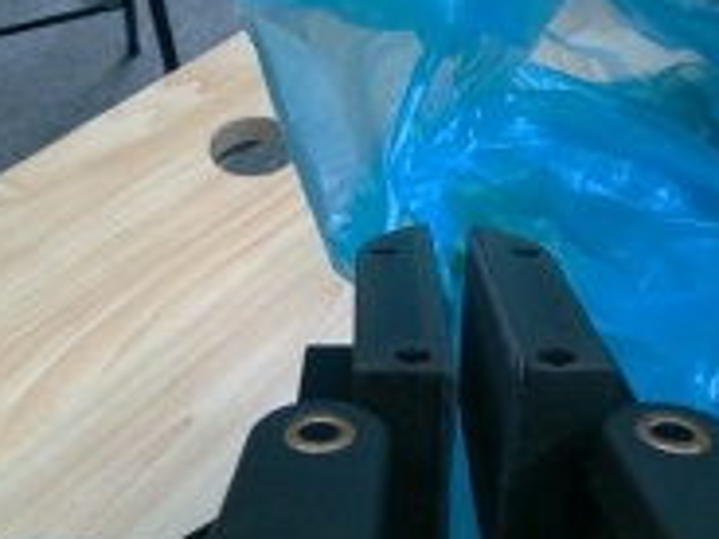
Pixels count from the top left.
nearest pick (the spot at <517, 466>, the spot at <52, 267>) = spot at <517, 466>
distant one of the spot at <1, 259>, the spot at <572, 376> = spot at <1, 259>
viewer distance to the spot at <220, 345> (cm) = 39
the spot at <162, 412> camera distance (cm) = 37
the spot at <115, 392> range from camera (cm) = 37
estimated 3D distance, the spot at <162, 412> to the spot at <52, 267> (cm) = 11
